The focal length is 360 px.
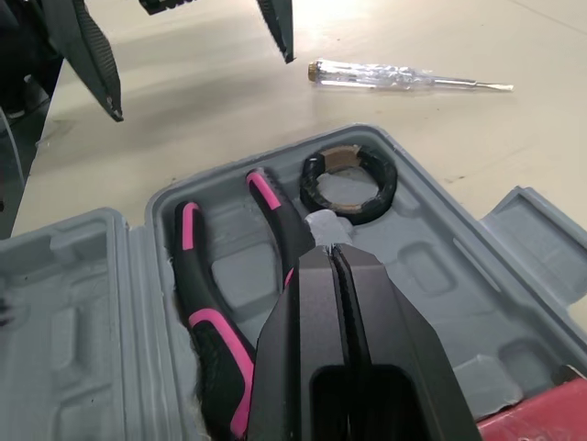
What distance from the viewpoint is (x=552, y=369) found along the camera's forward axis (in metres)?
0.103

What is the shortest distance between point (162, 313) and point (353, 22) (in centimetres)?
27.6

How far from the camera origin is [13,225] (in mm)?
184

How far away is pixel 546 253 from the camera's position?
116mm

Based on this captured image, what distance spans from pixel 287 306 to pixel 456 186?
0.401 feet

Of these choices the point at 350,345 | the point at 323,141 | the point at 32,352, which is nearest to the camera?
the point at 350,345

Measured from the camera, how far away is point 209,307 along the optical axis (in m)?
0.125

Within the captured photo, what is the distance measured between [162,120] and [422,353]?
0.218 meters

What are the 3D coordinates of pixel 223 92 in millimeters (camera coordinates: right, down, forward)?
(-48, -89, 243)

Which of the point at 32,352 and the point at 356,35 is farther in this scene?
the point at 356,35

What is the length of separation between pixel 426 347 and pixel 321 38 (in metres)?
0.275

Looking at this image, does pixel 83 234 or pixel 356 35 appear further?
pixel 356 35

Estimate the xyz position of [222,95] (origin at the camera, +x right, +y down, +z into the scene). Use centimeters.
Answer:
(-4.8, -8.6, 24.0)

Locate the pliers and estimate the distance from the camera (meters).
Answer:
(212, 338), 0.117 meters

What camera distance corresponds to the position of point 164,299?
0.432ft

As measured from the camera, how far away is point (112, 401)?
112 millimetres

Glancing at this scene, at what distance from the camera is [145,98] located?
25.1cm

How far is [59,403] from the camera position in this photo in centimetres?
11.3
